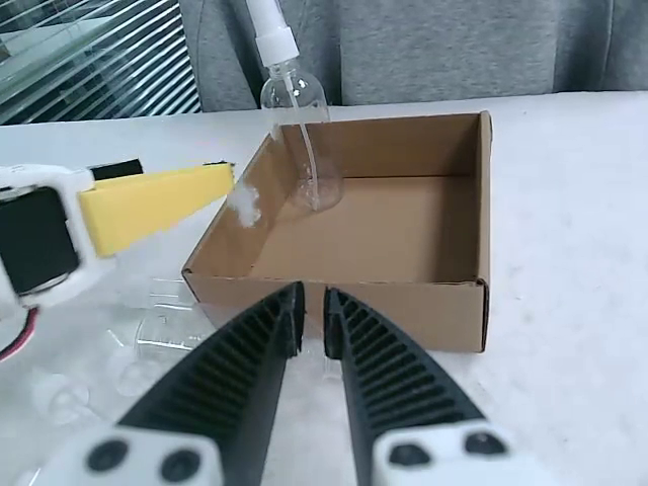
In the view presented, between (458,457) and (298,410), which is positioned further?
(298,410)

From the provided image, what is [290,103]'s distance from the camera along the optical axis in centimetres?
32.2

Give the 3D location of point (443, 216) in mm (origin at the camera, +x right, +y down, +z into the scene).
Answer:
(83, -20, 345)

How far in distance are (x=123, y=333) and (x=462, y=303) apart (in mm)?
203

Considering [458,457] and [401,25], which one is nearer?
[458,457]

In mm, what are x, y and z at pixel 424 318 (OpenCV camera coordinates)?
(47, 39, 235)

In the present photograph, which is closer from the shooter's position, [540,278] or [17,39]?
[540,278]

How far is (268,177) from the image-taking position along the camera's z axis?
367 mm

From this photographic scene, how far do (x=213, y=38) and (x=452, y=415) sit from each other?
1.707ft

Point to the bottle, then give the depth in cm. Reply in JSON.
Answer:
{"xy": [299, 131], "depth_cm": 34.2}

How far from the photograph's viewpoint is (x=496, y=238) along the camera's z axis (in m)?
0.322

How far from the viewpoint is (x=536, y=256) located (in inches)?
11.91

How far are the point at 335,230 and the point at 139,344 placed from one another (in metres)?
0.161

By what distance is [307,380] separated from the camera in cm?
24.1

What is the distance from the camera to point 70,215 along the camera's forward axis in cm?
15.6

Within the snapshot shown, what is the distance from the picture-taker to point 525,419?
22.3 cm

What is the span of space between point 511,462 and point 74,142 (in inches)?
23.85

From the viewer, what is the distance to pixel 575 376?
0.238m
